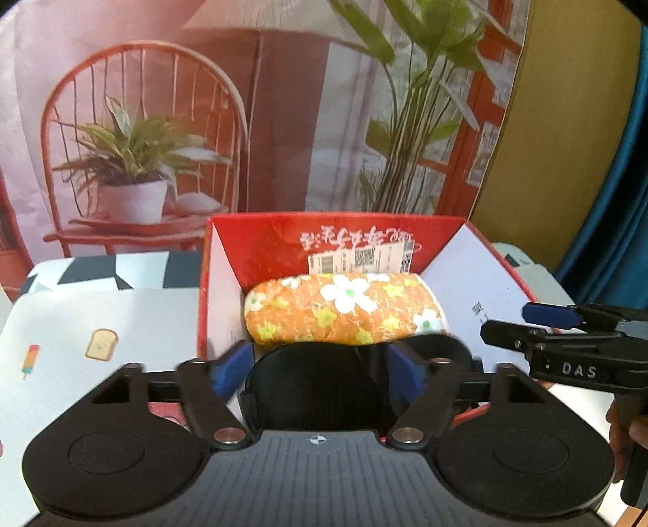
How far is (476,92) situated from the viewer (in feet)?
1.471

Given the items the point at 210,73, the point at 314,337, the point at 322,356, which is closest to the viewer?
the point at 322,356

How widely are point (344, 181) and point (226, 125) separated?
9.42 inches

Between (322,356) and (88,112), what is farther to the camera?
(88,112)

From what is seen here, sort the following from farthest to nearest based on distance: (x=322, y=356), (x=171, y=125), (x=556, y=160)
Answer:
(x=556, y=160)
(x=171, y=125)
(x=322, y=356)

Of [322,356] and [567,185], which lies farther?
[567,185]

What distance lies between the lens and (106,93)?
1.079ft

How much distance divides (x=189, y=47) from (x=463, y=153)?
542 millimetres

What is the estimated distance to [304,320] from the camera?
27.1 centimetres

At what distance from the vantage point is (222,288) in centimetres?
25.6

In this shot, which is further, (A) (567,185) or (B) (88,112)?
(A) (567,185)

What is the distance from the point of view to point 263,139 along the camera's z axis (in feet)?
1.519

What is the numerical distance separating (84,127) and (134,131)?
0.100 m

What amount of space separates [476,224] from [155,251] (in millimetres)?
723

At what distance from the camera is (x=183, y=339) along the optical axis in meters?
0.313

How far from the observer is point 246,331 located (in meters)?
0.298

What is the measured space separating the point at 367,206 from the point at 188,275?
14.66 inches

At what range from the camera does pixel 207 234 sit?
0.845 ft

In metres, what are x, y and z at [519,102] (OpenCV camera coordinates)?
(0.419, -0.357, 0.451)

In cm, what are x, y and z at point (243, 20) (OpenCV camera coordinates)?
(-10.9, -37.0, 31.7)

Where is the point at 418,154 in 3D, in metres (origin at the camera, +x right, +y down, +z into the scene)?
(0.193, -0.228, 0.527)

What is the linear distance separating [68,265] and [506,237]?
2.998 ft

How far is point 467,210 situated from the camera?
24.95 inches
